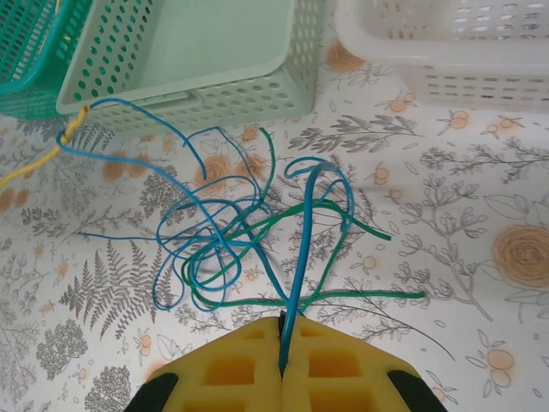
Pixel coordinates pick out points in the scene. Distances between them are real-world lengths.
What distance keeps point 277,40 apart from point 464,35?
0.174 m

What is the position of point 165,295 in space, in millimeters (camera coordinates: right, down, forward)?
(-103, 83, 308)

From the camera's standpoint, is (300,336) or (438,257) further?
(438,257)

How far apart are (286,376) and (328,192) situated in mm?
219

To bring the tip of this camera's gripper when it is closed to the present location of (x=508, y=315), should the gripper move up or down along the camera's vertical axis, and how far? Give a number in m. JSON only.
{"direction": "down", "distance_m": 0.031}

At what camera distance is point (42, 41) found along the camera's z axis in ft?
1.774

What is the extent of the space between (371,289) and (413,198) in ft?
0.239

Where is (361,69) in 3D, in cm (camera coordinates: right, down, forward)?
(7.5, -12.2, 29.7)

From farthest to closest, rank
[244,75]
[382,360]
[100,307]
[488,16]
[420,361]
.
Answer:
[100,307] > [488,16] > [244,75] > [420,361] > [382,360]

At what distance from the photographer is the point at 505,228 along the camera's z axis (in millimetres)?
214

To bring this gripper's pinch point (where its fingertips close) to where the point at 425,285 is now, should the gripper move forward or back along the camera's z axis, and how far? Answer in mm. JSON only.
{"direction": "forward", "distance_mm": 130}

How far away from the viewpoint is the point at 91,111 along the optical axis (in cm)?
32.8

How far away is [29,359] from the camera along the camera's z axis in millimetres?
356

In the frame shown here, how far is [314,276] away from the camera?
256mm

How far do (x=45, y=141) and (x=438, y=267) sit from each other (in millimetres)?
531

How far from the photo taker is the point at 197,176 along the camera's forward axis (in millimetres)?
338

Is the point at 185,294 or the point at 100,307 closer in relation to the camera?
the point at 185,294

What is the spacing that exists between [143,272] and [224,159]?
0.136 m

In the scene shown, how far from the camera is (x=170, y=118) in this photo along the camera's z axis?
0.333 meters

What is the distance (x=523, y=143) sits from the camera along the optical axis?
225 mm

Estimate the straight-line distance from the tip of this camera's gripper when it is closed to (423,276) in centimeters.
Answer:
16.5

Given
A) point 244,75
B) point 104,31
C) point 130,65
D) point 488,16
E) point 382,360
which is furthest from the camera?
point 130,65

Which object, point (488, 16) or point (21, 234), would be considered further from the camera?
point (21, 234)

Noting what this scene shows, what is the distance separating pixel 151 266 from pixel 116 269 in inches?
1.87

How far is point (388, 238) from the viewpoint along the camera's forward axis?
242mm

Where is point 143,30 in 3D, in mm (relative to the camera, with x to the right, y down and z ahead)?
(-172, -225, 427)

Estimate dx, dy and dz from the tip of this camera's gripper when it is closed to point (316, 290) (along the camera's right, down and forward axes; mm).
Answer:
(28, 26, 151)
